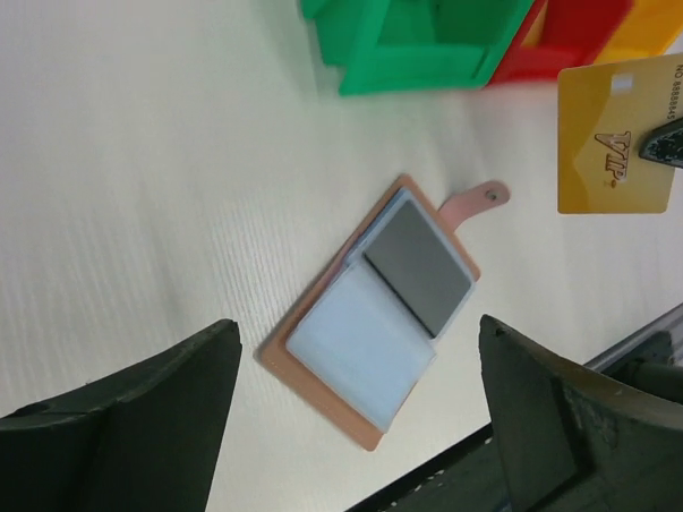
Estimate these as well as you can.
Q1. Report fingertip-to-grey credit card range. Roughly is fine. Say it as you would aloud.
A1. sixteen centimetres

